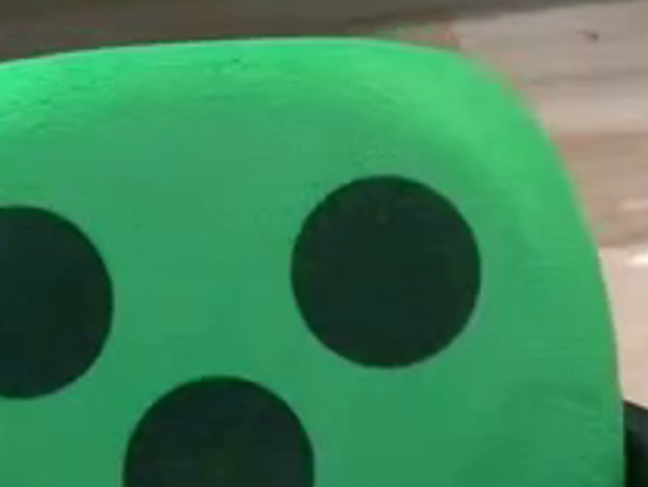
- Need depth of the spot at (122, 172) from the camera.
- About 0.087 metres
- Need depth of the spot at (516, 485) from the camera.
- About 0.092 metres
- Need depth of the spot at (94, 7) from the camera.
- About 0.207 metres
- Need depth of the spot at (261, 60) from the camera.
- About 0.091 metres
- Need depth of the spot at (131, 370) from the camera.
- About 0.087 metres
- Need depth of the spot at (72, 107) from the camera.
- About 0.086 metres
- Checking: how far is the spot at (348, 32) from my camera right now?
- About 0.222 metres
